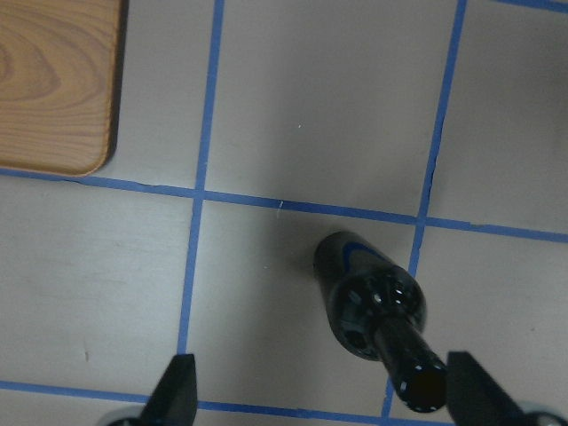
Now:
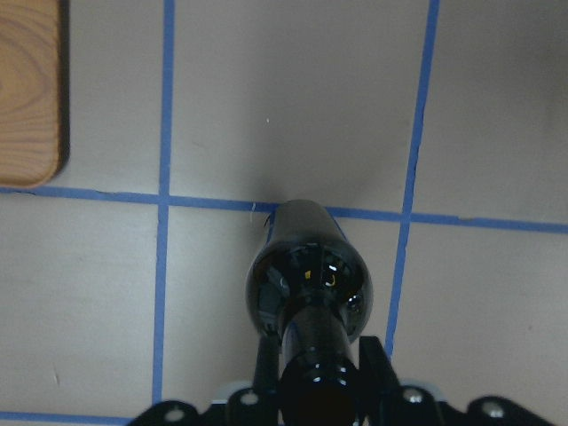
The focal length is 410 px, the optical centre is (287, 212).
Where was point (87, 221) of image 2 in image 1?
[127, 210]
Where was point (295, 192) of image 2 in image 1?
[319, 192]
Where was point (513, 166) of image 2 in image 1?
[523, 178]
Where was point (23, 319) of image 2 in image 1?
[61, 298]
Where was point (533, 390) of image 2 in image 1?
[535, 392]
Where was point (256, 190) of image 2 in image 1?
[284, 189]
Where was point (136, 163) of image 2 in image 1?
[175, 159]
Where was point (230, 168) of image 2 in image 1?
[261, 167]
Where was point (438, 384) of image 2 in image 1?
hidden
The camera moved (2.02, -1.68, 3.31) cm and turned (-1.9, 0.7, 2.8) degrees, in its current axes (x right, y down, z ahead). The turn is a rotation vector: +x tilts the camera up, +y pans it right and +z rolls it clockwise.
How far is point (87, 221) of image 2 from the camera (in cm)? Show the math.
In image 1: (127, 210)
Lens distortion: small
Corrected for the turn = (127, 210) rotated by (1.9, -0.7, -2.8) degrees = (121, 204)
Disparity in x = 121 − 87 = 34 px
Pixels from centre = 121 − 287 = -166 px
Depth = (focal length × move right − pixels from centre × move ahead) / disparity = (410 × 2.02 − (-166) × 3.31) / 34 = (828.2 − (-549.46)) / 34 = 1377.66 / 34 = 40.5 cm
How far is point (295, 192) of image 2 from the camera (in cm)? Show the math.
In image 1: (319, 192)
Lens distortion: small
Corrected for the turn = (319, 192) rotated by (1.9, -0.7, -2.8) degrees = (313, 177)
Disparity in x = 313 − 295 = 18 px
Pixels from centre = 313 − 287 = 26 px
Depth = (focal length × move right − pixels from centre × move ahead) / disparity = (410 × 2.02 − 26 × 3.31) / 18 = (828.2 − 86.06) / 18 = 742.14 / 18 = 41.2 cm
